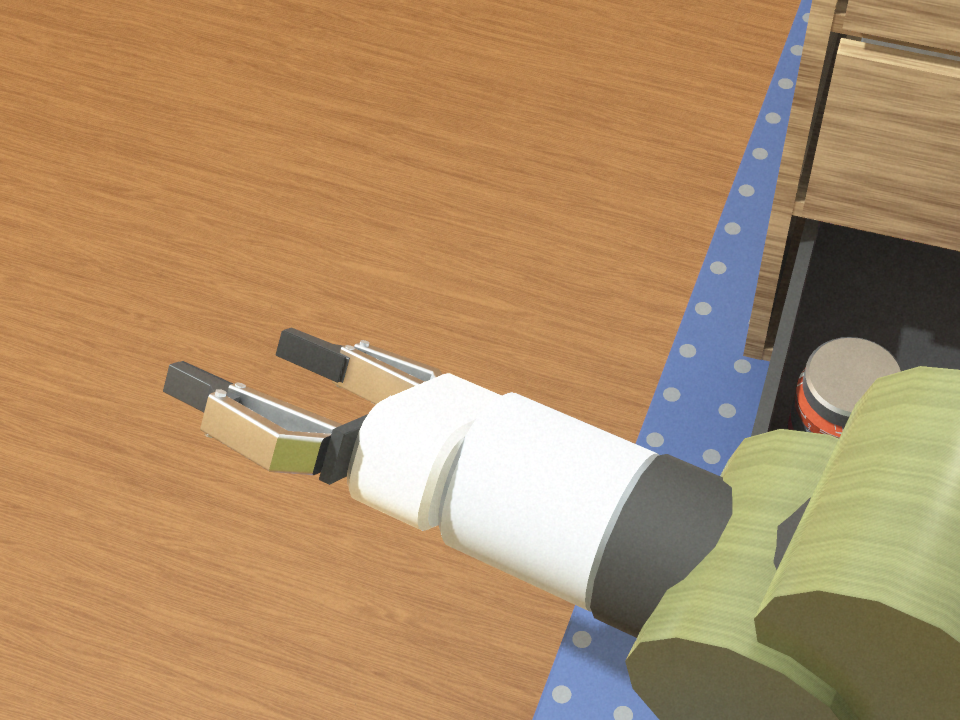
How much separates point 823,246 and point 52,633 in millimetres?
1160

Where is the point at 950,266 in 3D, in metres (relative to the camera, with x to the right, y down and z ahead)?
(0.314, -0.062, 1.137)

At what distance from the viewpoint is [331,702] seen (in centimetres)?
191.3

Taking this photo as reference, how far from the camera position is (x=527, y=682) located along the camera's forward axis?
192.4cm

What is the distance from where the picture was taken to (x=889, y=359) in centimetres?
96.8

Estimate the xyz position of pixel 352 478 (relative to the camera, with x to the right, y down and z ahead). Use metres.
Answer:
(-0.052, 0.048, 0.698)

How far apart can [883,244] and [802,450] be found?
513 mm

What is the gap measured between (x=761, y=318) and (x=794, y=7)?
5.207ft

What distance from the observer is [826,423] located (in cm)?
96.3

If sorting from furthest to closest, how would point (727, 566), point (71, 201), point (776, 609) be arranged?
point (71, 201)
point (727, 566)
point (776, 609)

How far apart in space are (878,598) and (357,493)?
231 mm

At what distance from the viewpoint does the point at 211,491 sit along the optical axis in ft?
6.809

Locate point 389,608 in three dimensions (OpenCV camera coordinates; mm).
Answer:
(-105, 288, 1980)

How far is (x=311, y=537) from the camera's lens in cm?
203.7

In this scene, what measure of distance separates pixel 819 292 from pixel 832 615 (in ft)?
1.876

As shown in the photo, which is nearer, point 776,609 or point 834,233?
point 776,609

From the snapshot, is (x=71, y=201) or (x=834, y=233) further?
(x=71, y=201)

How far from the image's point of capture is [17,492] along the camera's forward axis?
207.8 cm

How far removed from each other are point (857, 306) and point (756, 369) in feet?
0.263

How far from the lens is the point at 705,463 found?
106.8 cm

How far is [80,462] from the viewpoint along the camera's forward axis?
210.2cm

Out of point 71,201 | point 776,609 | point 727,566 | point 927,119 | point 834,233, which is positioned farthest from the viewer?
point 71,201
